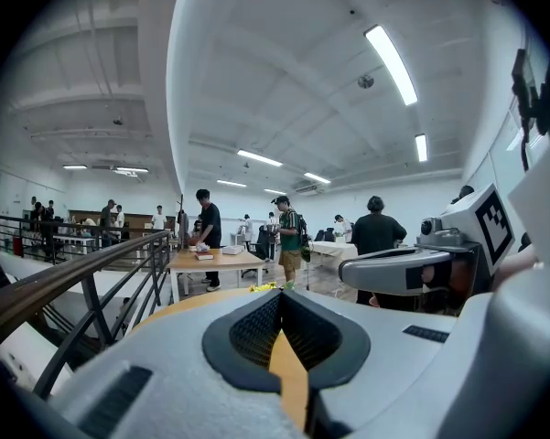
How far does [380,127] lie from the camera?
8.680 feet

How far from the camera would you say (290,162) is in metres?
5.002

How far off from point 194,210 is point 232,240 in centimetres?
222.8

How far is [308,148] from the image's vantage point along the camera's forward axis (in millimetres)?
4068

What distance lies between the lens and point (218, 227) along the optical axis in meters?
2.330

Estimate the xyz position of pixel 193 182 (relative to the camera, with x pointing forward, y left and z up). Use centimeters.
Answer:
(575.9, 373.1, 170.0)

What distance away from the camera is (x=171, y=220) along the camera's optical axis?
17.480 feet

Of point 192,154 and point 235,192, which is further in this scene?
point 235,192

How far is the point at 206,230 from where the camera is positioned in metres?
2.179

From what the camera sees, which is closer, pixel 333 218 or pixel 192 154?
pixel 192 154

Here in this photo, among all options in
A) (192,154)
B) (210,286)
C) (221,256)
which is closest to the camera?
(221,256)

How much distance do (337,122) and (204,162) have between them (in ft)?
15.091

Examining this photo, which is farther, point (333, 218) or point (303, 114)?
point (333, 218)

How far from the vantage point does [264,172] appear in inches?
227.03

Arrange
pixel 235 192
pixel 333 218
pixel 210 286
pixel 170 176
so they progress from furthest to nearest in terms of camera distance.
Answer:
1. pixel 235 192
2. pixel 333 218
3. pixel 170 176
4. pixel 210 286

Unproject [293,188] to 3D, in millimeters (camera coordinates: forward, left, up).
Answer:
(7120, -955, 1619)

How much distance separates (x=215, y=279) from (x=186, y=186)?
511.2 cm

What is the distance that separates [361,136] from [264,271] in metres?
4.621

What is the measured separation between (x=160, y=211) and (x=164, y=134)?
4.585 m

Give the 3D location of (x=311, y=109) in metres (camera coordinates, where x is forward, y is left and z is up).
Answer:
(2.464, -0.763, 2.388)

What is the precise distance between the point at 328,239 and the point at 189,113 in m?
6.143

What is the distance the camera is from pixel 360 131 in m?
2.980

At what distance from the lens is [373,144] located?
3352mm
